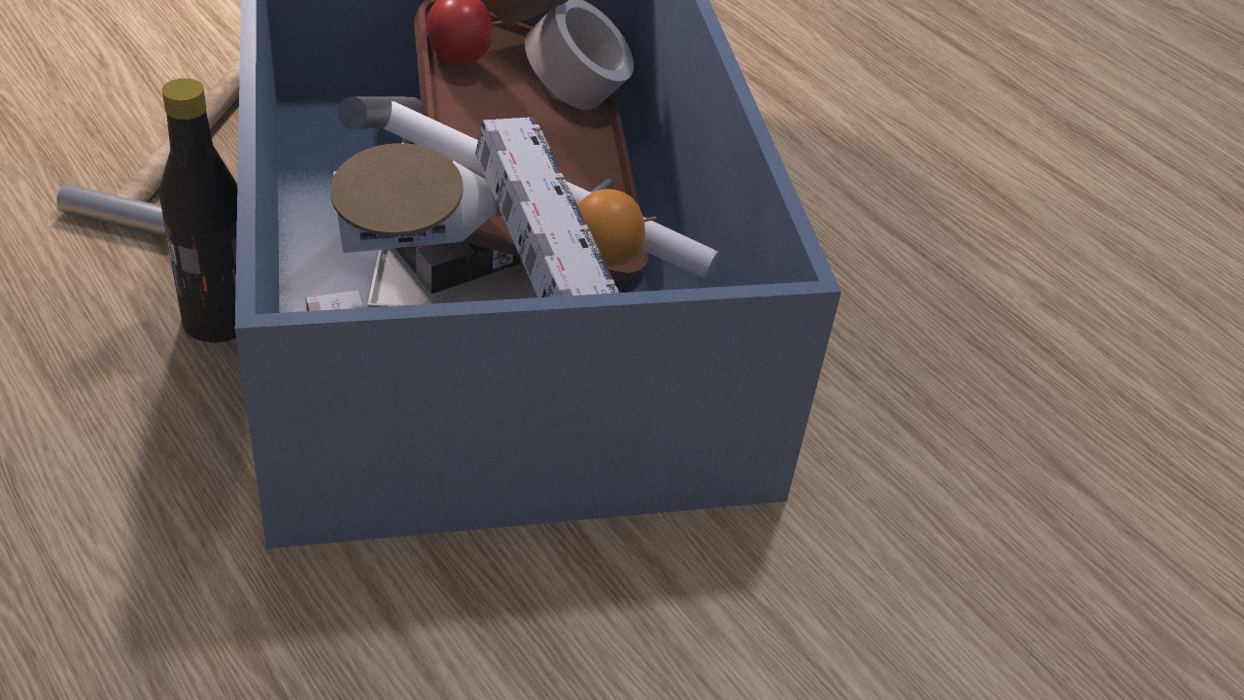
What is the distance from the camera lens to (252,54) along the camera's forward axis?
108.6cm

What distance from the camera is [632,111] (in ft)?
4.803

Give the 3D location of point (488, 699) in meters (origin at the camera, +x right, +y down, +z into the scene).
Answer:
(-0.091, 0.237, 0.935)

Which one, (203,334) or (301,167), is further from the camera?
(301,167)

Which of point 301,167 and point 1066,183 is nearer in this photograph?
point 301,167

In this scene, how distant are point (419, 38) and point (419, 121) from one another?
0.163 m

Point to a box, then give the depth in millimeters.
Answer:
[540,210], 1055 millimeters

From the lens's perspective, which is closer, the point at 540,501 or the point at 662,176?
the point at 540,501

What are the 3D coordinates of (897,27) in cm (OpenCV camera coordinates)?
(33.0, -38.6, 164.9)

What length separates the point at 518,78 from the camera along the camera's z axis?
1.345m

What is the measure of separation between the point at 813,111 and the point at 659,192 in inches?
9.55

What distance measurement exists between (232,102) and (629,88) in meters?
0.416

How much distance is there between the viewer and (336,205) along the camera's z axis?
1.063 meters

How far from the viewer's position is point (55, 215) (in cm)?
126.3

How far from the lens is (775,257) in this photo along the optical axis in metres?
1.037

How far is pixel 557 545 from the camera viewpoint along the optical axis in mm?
1036

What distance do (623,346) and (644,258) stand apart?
33.2cm

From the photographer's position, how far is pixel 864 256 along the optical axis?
1323mm
